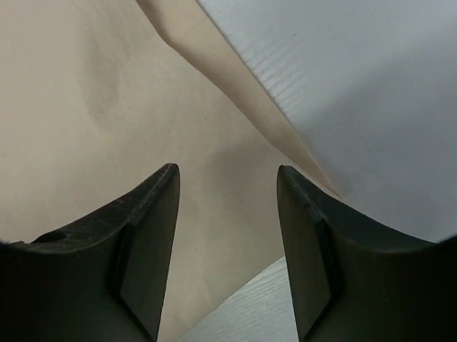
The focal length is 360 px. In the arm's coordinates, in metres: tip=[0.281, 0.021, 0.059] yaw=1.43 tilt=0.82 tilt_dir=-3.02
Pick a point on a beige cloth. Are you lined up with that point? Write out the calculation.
Beige cloth: pixel (57, 87)
Where the gripper would land, going straight down: (249, 147)
Error right in the picture ≈ -0.127 m
Error up in the picture ≈ 0.034 m
Picture right, in the arm's axes = (cos(yaw), sin(yaw)) = (cos(1.43), sin(1.43)) = (0.140, 0.990)
Picture up, in the arm's axes = (-sin(yaw), cos(yaw)) = (-0.990, 0.140)
Move = error right × picture right + error up × picture up = -0.127 × (0.140, 0.990) + 0.034 × (-0.990, 0.140) = (-0.051, -0.121) m
New position = tip + move = (0.281, 0.021) + (-0.051, -0.121) = (0.230, -0.100) m
Length of the move = √((-0.051)² + (-0.121)²) = 0.131 m
Lined up (within 0.02 m)? 0.131 ≥ 0.02, so no
